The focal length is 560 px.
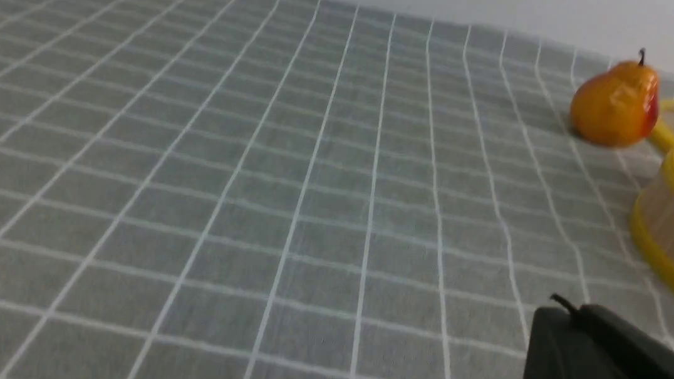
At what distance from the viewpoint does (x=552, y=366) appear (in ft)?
0.316

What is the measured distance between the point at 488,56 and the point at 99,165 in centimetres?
56.3

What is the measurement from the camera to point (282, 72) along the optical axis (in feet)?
1.841

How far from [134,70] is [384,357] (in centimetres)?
34.1

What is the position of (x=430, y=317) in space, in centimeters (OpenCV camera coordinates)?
(5.3, 7.3, 31.9)

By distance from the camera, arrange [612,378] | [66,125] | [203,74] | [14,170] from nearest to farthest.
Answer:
[612,378]
[14,170]
[66,125]
[203,74]

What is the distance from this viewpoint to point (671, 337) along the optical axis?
1.149 feet

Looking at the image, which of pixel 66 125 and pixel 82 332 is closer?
pixel 82 332

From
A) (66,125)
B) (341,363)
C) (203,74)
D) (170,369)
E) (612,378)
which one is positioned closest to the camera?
(612,378)

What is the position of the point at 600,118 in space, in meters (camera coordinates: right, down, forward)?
(0.264, -0.071, 0.566)

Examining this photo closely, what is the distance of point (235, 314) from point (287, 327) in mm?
27

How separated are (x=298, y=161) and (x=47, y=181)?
0.168m

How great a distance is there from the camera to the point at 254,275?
316 millimetres

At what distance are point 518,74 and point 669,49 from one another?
21.1cm

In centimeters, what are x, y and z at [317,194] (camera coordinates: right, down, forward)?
(-1.3, 0.4, 39.7)

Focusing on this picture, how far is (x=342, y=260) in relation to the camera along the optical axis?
343mm

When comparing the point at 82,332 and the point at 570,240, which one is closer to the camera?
the point at 82,332

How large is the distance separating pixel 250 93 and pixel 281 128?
0.062 m

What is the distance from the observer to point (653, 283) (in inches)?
15.61

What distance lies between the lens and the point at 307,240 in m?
0.352

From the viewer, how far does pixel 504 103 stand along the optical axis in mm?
636

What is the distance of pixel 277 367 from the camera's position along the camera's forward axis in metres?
0.267

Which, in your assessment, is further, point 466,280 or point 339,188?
point 339,188
